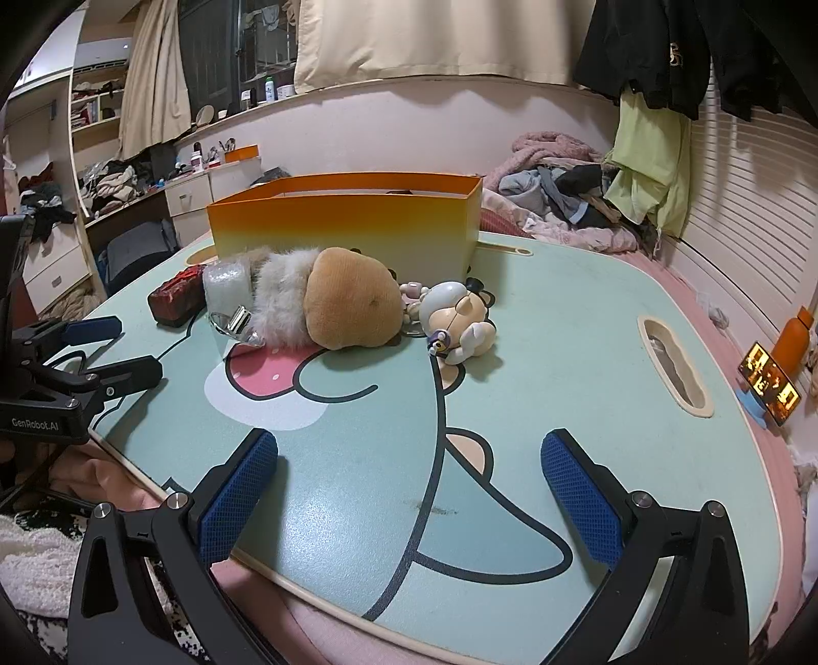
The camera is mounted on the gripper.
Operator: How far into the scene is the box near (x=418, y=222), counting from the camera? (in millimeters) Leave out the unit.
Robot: 208
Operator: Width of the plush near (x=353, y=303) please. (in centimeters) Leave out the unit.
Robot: 5.5
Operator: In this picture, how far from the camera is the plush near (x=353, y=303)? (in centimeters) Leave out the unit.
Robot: 16.5
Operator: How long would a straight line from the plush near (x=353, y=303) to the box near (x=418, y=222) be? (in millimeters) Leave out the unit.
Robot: 84
